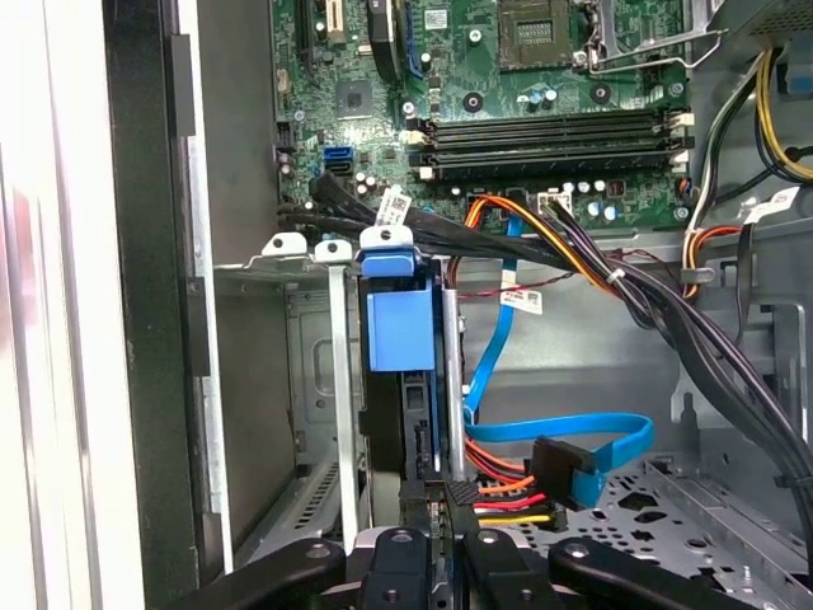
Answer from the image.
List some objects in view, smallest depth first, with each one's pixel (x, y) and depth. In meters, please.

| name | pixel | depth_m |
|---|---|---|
| black RAM slot | [525, 164] | 0.283 |
| black RAM slot | [643, 136] | 0.290 |
| black RAM slot | [621, 117] | 0.291 |
| black RAM slot | [577, 130] | 0.292 |
| green motherboard | [503, 73] | 0.300 |

